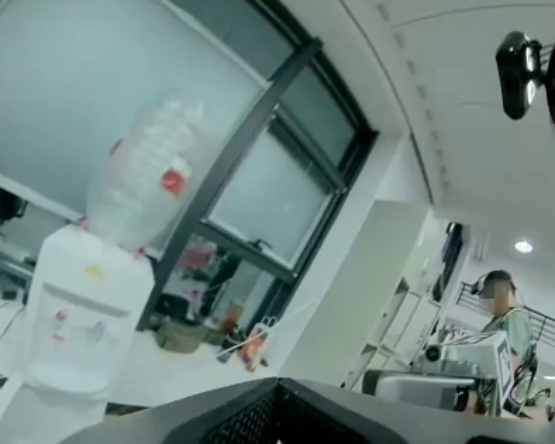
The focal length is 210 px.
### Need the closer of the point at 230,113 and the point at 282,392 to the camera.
the point at 282,392

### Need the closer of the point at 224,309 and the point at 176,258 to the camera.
the point at 176,258

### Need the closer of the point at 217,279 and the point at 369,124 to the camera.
the point at 217,279

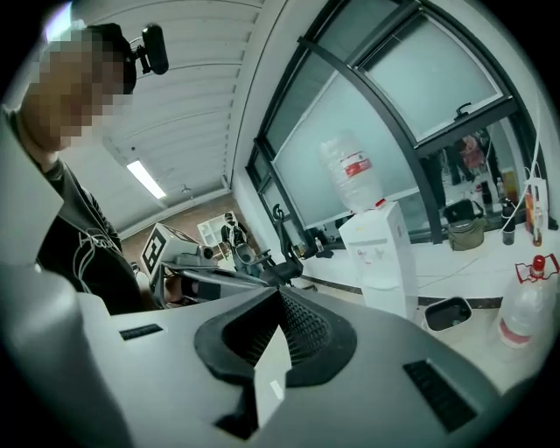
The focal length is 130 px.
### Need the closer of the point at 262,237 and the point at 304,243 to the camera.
the point at 304,243

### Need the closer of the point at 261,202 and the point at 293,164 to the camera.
the point at 293,164

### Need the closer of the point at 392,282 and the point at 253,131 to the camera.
the point at 392,282

